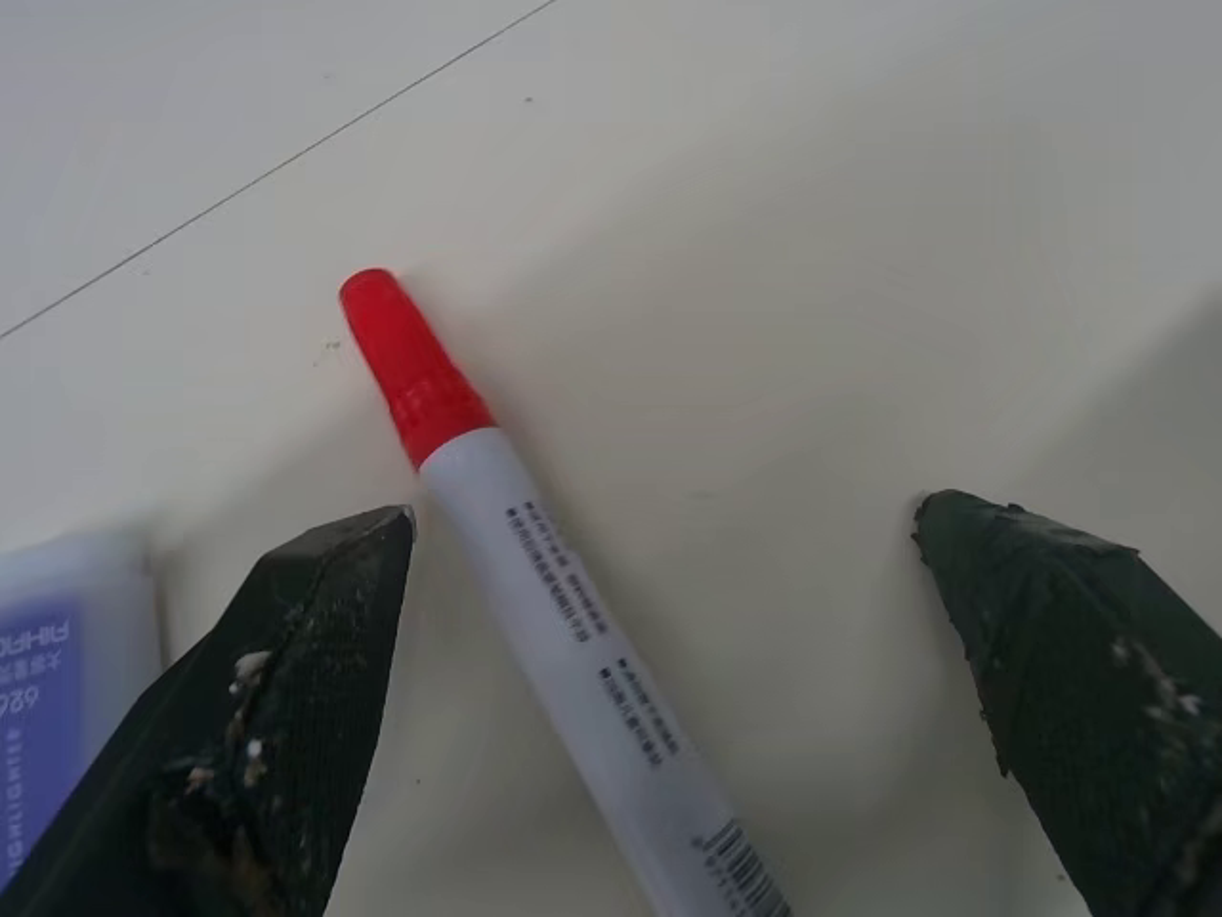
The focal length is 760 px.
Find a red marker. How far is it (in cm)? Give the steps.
Pixel: (556, 633)
Edge pixels: (507, 633), (592, 583)
Size in the image = √((592 − 507)² + (633 − 583)²) = 99 px
Physical size ≈ 1.3 cm
Distance = focal length × physical size / size in the image = 760 × 1.3 / 99 = 10.0 cm
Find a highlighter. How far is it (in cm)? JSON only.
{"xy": [48, 660], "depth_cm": 10.3}
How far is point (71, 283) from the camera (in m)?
0.151
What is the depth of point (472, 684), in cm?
10.6
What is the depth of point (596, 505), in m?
0.118
